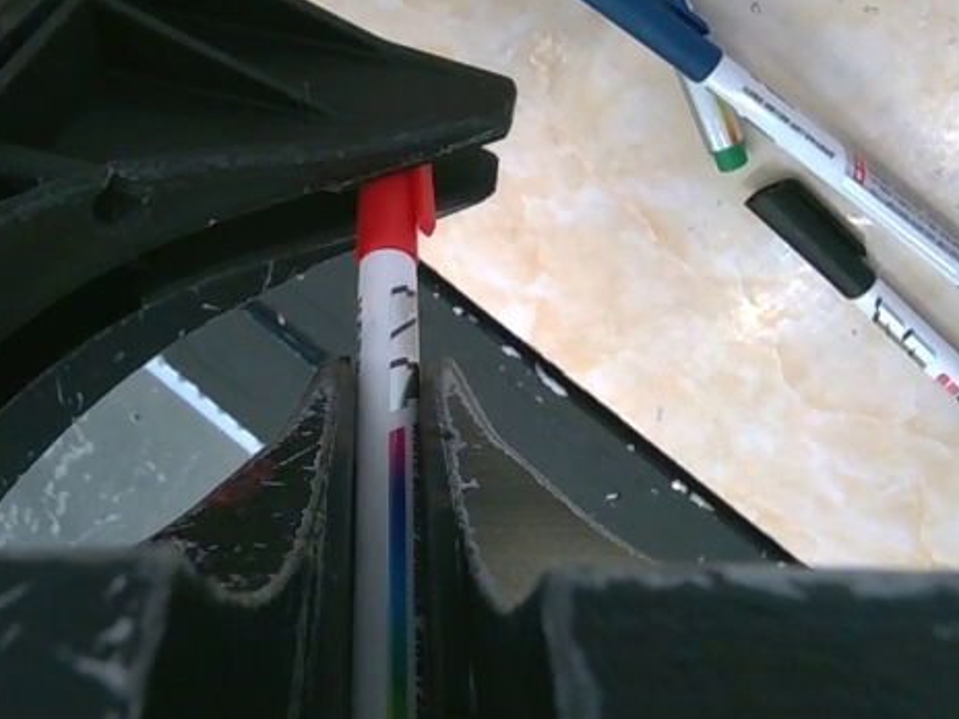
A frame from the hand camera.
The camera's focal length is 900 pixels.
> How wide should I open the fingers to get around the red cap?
Roughly 0.014 metres.
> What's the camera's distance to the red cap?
Looks like 0.162 metres.
